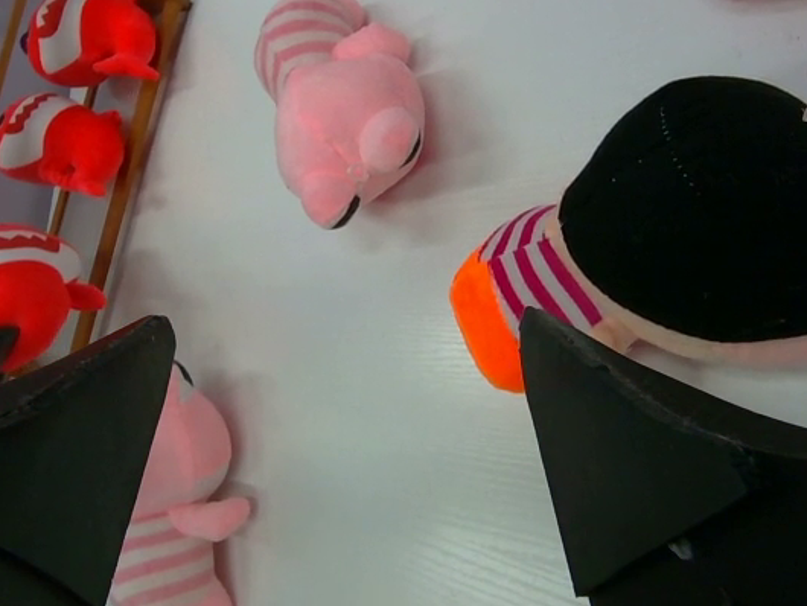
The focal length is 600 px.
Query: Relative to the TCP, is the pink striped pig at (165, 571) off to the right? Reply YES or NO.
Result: NO.
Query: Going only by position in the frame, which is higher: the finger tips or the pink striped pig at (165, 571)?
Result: The finger tips.
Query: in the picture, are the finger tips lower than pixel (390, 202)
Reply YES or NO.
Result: YES.
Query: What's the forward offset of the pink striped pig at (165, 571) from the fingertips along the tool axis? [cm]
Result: Approximately 1.5 cm.
